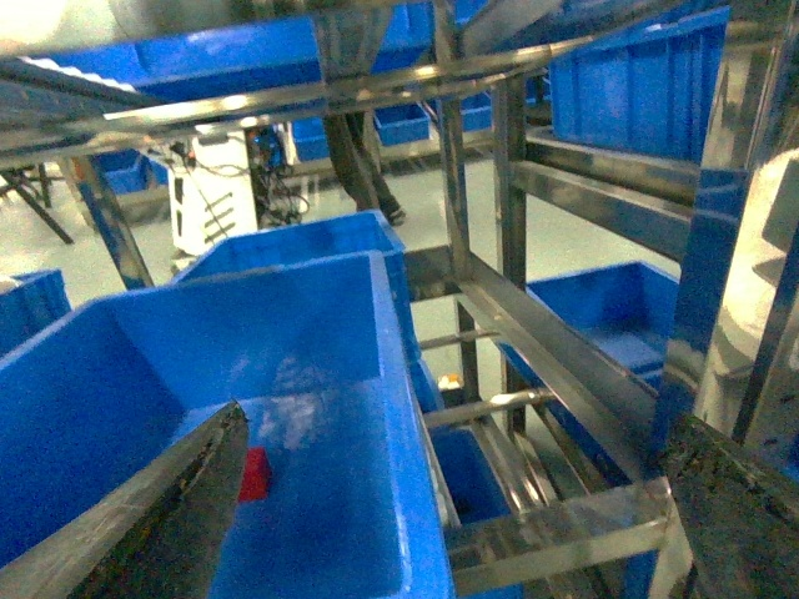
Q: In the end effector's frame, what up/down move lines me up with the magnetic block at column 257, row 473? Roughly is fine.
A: 12 inches down
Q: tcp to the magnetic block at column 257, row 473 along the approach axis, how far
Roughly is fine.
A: 10 inches
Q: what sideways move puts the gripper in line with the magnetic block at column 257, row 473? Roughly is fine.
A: 6 inches to the left
